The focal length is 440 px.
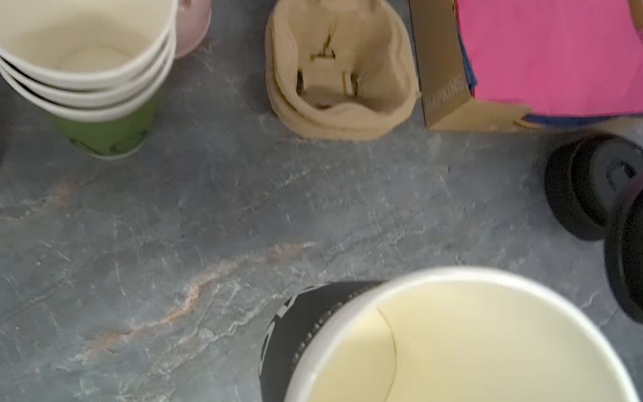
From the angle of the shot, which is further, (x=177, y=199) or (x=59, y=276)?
(x=177, y=199)

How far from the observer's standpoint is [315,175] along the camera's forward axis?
355 mm

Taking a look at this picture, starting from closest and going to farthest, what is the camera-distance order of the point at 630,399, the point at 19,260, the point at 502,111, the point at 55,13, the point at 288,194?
the point at 630,399 → the point at 55,13 → the point at 19,260 → the point at 288,194 → the point at 502,111

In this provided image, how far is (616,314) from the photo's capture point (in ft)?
1.418

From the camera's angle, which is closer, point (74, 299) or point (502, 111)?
point (74, 299)

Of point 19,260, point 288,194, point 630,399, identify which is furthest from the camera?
point 288,194

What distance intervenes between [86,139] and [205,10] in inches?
5.11

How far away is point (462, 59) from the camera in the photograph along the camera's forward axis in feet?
1.159

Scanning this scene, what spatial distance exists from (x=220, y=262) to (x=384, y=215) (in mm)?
140

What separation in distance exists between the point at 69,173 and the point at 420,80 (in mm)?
302

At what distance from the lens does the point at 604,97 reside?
1.354ft

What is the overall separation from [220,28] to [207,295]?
0.660 ft

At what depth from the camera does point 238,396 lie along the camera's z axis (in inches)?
11.85

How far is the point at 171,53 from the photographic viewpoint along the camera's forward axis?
0.706ft

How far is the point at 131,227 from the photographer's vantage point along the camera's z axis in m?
0.298

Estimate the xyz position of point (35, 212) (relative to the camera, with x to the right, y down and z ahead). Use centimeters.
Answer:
(-19.5, 0.8, 27.8)

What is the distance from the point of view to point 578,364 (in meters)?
0.115

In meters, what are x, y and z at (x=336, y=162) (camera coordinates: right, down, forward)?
(0.010, -0.030, 0.364)

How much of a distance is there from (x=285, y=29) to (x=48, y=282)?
0.745ft

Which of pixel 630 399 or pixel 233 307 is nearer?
pixel 630 399

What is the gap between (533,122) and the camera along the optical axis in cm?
39.7

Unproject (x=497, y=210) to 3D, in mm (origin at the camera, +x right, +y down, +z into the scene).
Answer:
(154, 8, 410)

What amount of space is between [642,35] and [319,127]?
13.38 inches
